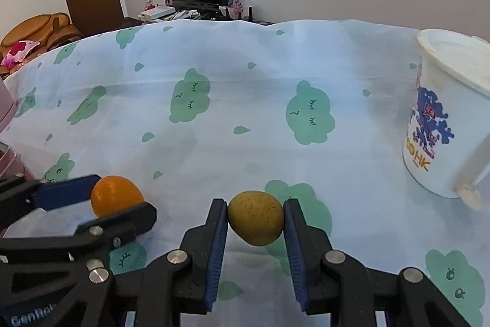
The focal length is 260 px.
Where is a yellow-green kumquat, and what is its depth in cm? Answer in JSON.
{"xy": [256, 218], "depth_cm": 10.9}
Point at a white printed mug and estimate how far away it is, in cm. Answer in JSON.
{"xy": [463, 131], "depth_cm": 11.5}
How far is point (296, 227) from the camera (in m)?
0.097
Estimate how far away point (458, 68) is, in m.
0.106
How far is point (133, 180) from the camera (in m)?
0.191
